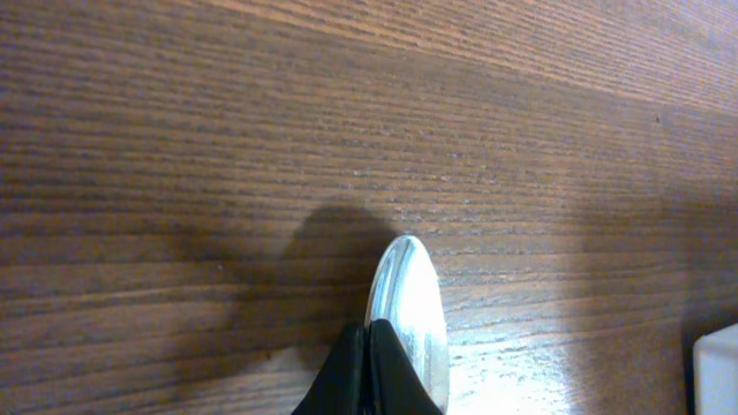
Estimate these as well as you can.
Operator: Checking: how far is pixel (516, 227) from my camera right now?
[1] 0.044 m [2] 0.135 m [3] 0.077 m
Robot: 2
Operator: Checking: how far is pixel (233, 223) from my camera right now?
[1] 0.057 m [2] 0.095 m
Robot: 2
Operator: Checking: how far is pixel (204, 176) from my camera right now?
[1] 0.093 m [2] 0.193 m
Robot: 1
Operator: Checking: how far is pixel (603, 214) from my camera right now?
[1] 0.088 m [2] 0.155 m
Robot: 2
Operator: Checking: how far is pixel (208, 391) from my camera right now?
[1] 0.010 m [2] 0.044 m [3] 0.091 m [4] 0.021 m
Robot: 3
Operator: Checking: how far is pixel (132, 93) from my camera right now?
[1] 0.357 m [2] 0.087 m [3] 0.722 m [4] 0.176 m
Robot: 2
